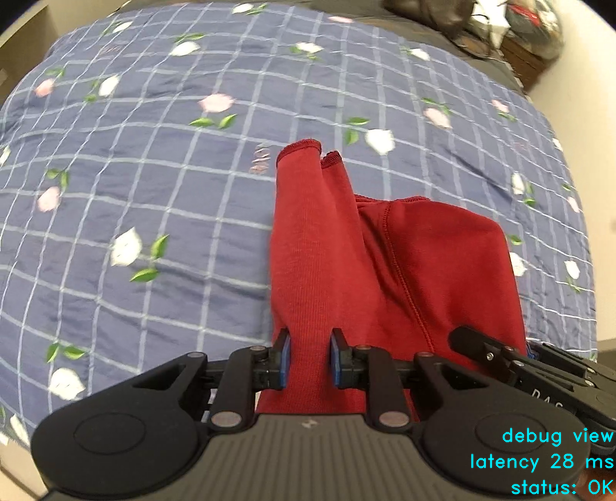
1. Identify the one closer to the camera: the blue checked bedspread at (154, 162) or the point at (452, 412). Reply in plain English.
The point at (452, 412), by the look of it.
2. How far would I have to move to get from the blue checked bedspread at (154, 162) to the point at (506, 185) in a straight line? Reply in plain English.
Approximately 59.2 cm.
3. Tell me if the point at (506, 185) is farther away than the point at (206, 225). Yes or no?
Yes
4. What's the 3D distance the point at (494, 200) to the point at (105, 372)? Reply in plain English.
Around 62.6 cm.
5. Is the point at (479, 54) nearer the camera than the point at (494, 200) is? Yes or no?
No
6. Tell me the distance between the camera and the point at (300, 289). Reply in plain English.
Approximately 15.3 cm.
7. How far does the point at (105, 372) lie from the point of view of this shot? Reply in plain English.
25.4 cm.
